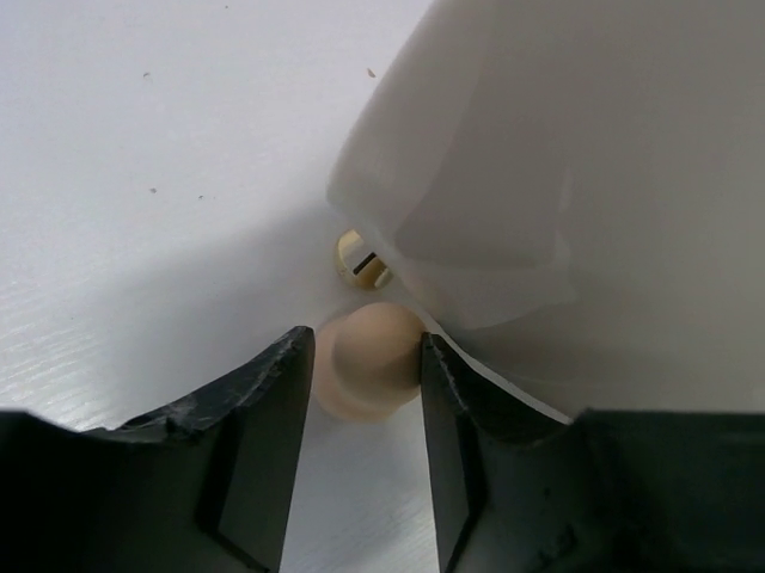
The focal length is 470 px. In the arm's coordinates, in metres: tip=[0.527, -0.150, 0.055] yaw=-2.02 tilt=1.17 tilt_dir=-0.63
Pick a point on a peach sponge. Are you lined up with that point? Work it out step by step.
Peach sponge: pixel (368, 358)
Where the gripper would land if it went straight down: (363, 343)
Error right in the picture ≈ 0.001 m
Error up in the picture ≈ -0.005 m
Picture right, in the arm's axes = (cos(yaw), sin(yaw)) = (cos(-2.02), sin(-2.02)) = (-0.434, -0.901)
Picture up, in the arm's axes = (-sin(yaw), cos(yaw)) = (0.901, -0.434)
Move = error right · picture right + error up · picture up = 0.001 · (-0.434, -0.901) + (-0.005) · (0.901, -0.434) = (-0.005, 0.001) m
Target = tip + move = (0.527, -0.150) + (-0.005, 0.001) = (0.522, -0.149) m
Length of the move = √((-0.005)² + 0.001²) = 0.005 m
Lined up (within 0.02 m)? 0.005 < 0.02, so yes
